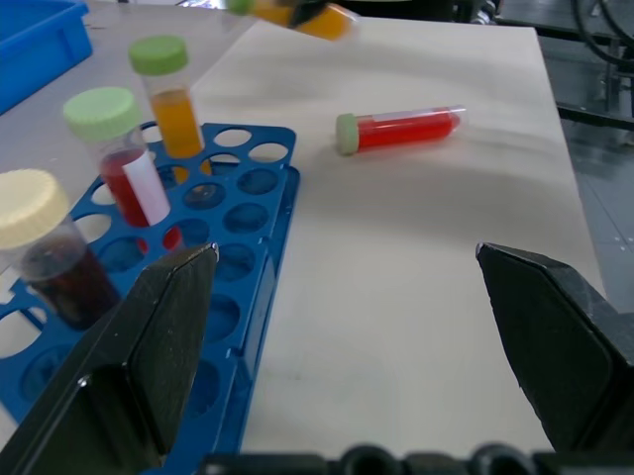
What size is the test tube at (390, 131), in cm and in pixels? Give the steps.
Real size ≈ 11.2 cm
Endpoints: (337, 135), (458, 126)
Size in pixels = √((458 - 337)² + (135 - 126)²) = 121 px
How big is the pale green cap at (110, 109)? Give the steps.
Real size ≈ 3.3 cm
Endpoints: (69, 127), (135, 100)
Size in pixels = √((135 - 69)² + (127 - 100)²) = 71 px
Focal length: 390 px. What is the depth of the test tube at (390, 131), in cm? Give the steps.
Distance from the camera = focal length · real size / size in pixels = 390 · 11.2 / 121 = 36.1 cm
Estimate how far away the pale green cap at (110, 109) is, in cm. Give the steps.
Distance from the camera = focal length · real size / size in pixels = 390 · 3.3 / 71 = 18.1 cm
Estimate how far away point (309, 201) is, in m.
0.314
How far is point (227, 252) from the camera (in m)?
0.227
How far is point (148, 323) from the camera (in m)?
0.064
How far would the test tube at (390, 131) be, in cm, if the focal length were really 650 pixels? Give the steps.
Distance from the camera = focal length · real size / size in pixels = 650 · 11.2 / 121 = 60.2 cm
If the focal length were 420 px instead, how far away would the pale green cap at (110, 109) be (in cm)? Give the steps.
Distance from the camera = focal length · real size / size in pixels = 420 · 3.3 / 71 = 19.5 cm
